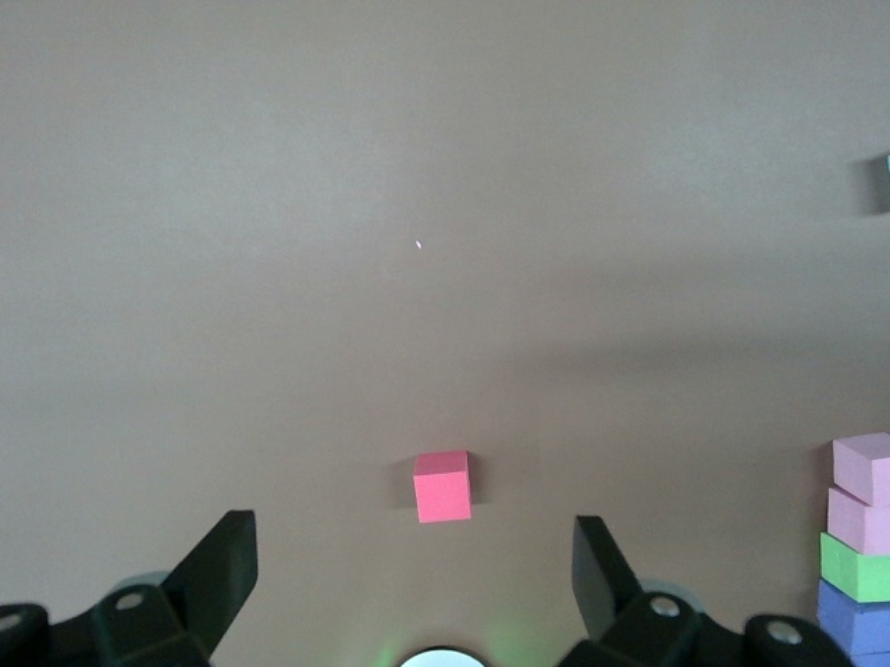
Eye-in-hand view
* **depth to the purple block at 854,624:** 65 centimeters
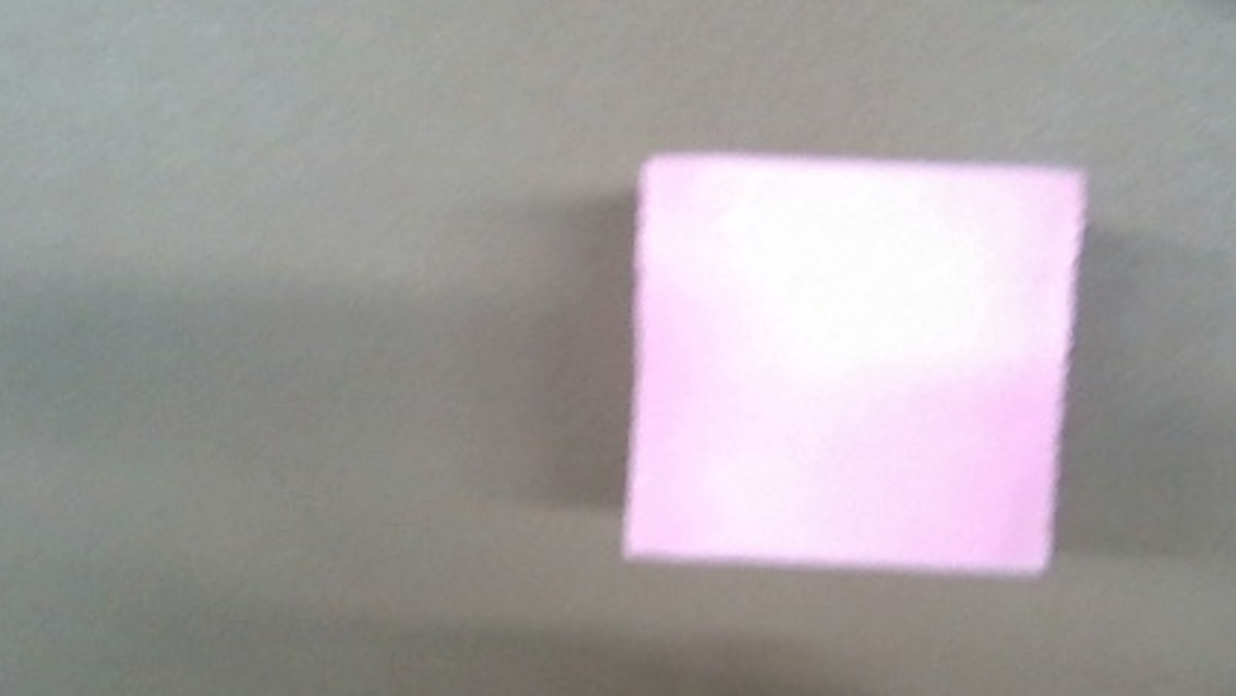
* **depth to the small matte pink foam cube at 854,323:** 16 centimeters
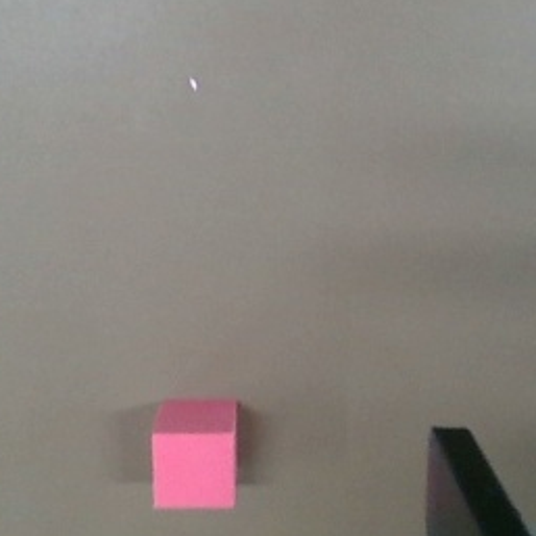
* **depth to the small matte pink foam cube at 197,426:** 61 centimeters
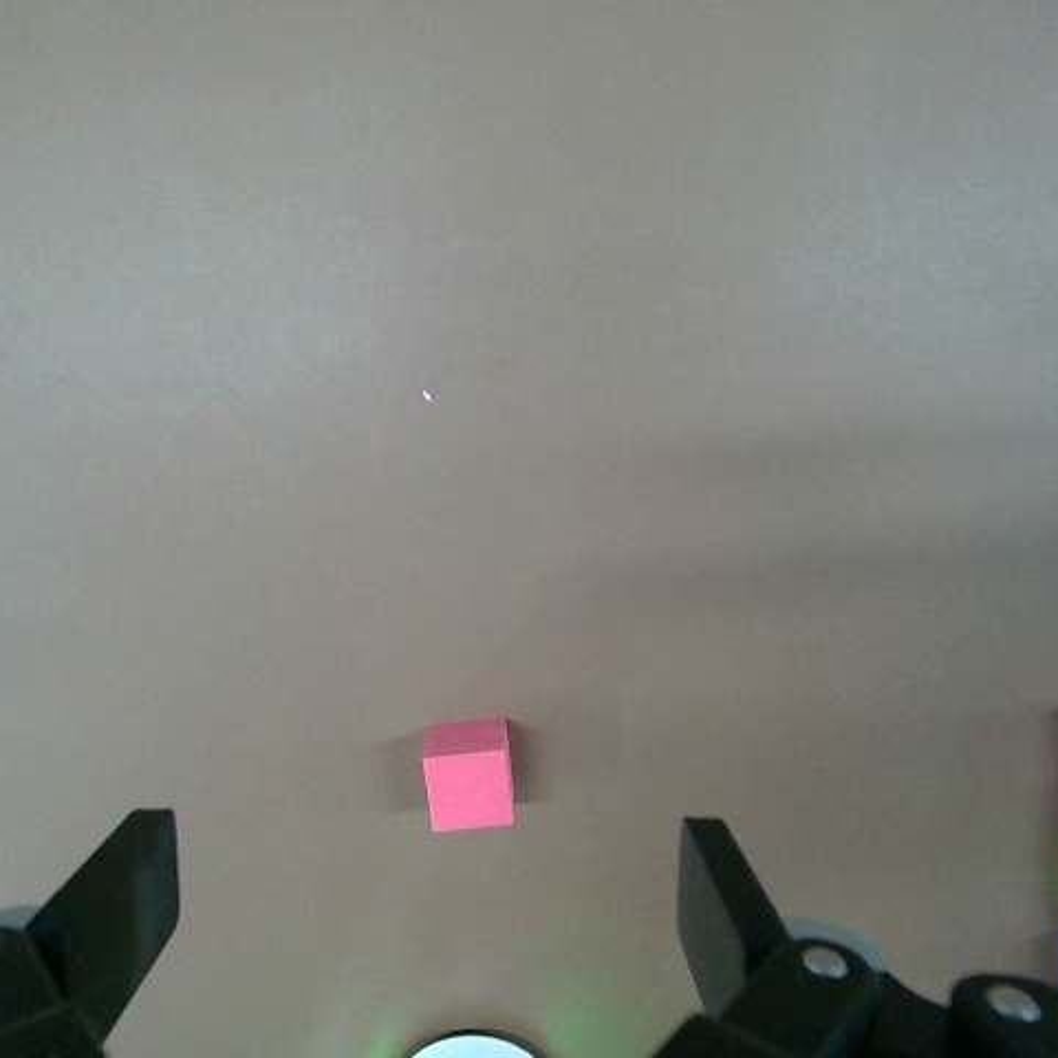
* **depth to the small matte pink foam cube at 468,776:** 62 centimeters
